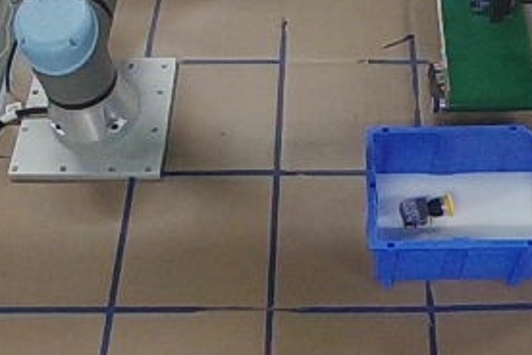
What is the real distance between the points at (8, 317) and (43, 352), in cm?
8.2
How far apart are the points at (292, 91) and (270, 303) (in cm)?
40.4
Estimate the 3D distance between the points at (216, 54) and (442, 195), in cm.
51.9
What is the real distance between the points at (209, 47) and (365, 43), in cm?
28.9
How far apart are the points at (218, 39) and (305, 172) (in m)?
0.338
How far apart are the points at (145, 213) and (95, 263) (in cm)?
11.0
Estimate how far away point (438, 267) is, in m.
1.048
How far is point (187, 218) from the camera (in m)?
1.143
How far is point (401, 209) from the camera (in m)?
1.096
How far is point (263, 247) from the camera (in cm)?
111.2
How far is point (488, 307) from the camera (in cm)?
105.9
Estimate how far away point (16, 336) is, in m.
1.045
